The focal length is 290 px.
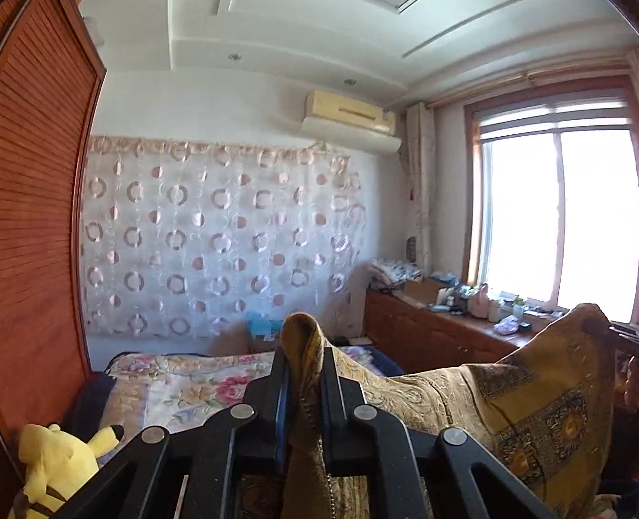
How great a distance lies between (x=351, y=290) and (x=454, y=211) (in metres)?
1.070

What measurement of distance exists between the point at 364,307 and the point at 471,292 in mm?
944

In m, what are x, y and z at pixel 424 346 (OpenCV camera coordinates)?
(0.725, 0.584, 1.842)

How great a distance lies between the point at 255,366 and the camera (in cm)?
132.7

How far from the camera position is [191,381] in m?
1.109

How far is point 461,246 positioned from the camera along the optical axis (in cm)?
206.0

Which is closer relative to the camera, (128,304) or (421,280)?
(128,304)

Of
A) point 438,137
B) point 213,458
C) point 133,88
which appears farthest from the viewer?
point 438,137

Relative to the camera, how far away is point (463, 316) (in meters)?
1.749

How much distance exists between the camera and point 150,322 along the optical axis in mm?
1771

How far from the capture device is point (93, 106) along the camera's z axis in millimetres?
774

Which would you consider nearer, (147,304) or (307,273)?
(147,304)

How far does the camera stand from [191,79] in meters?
1.738

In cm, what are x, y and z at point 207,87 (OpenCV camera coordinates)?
(-80.8, -131.7, 179.3)

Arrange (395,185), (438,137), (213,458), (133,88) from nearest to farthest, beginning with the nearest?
(213,458) → (133,88) → (438,137) → (395,185)

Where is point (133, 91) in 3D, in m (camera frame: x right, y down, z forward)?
(-1.345, -1.301, 1.564)

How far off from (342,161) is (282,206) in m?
0.627

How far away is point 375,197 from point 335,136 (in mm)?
632

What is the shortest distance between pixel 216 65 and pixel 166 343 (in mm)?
2132

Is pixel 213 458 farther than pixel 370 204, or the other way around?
pixel 370 204

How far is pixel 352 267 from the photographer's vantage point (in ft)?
7.802

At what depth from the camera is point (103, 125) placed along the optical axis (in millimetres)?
1494

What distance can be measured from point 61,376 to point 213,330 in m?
1.363
